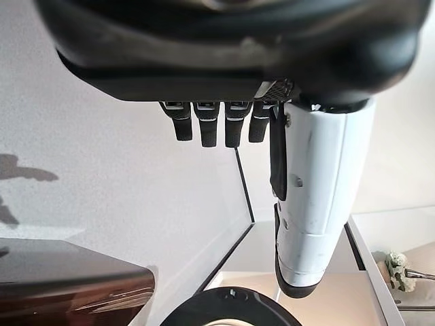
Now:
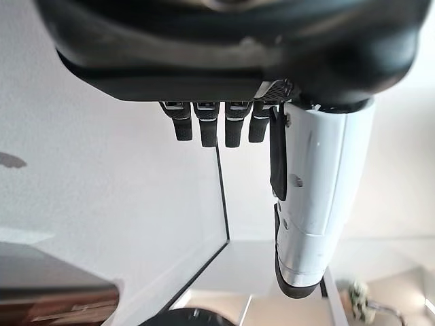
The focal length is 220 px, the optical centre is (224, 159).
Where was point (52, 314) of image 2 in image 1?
[94, 302]
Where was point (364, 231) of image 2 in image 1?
[396, 199]
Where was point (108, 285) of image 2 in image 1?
[142, 271]
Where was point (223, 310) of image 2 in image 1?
[260, 287]
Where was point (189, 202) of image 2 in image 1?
[210, 188]
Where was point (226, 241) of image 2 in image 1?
[251, 223]
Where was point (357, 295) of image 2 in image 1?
[395, 265]
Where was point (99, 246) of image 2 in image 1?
[129, 237]
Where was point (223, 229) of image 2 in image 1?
[247, 213]
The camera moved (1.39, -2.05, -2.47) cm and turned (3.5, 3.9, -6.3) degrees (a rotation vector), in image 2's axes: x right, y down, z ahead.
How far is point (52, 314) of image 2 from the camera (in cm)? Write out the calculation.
Same point in image 1: (94, 302)
Lens distortion: small
Without the rotation = (94, 302) rotated by (-3.5, -3.9, 6.3) degrees = (49, 312)
Parallax in x = 49 - 52 = -3 px, too small to triangulate
Depth: about 28.5 cm
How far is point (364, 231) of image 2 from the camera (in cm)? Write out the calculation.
Same point in image 1: (396, 199)
Lens distortion: small
Without the rotation = (396, 199) rotated by (-3.5, -3.9, 6.3) degrees = (370, 228)
Parallax in x = 370 - 364 = 6 px, too small to triangulate
Depth: about 123.4 cm
